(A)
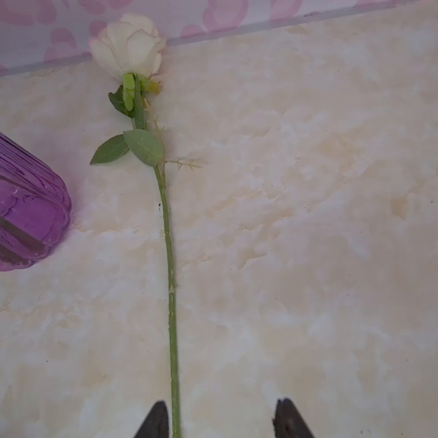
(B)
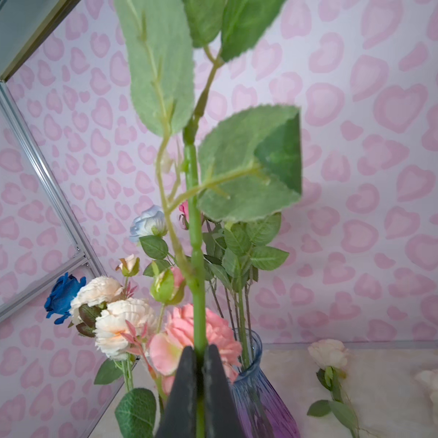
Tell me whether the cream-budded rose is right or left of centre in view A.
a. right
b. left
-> b
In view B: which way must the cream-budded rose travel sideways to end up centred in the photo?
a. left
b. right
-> a
